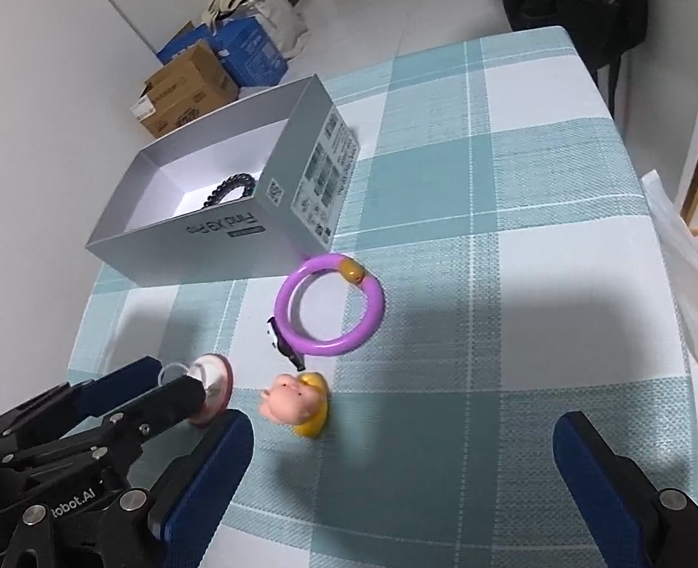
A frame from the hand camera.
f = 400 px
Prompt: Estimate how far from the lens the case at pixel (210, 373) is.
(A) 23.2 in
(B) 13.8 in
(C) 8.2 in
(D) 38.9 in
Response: C

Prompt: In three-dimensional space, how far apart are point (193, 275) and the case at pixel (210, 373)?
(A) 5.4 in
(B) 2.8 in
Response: B

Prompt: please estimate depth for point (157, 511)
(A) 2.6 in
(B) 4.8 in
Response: A

